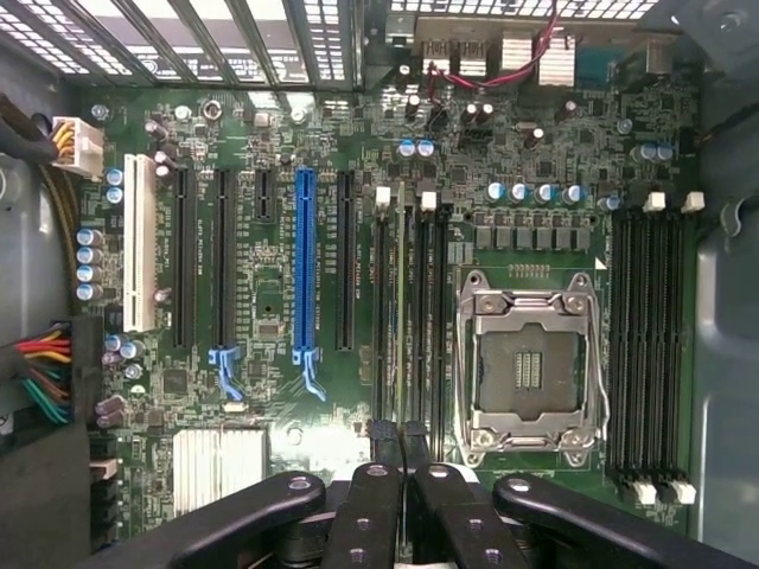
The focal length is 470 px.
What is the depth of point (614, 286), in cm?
24.2
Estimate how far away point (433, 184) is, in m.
0.24
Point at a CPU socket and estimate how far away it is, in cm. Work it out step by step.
Position in the image: (528, 382)
Endpoints: (530, 449), (531, 290)
Size in the image = √((531 − 530)² + (449 − 290)²) = 159 px
Real size ≈ 8.3 cm
Distance = focal length × real size / size in the image = 470 × 8.3 / 159 = 24.5 cm
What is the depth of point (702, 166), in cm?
24.6
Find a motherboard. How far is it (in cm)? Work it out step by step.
Position in the image: (327, 266)
Endpoints: (85, 311), (692, 302)
Size in the image = √((692 − 85)² + (311 − 302)²) = 607 px
Real size ≈ 31.8 cm
Distance = focal length × real size / size in the image = 470 × 31.8 / 607 = 24.6 cm
